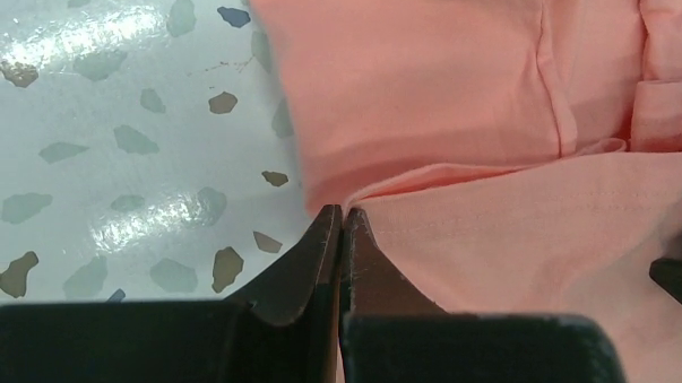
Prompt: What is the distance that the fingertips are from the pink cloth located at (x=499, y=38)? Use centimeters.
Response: 9.3

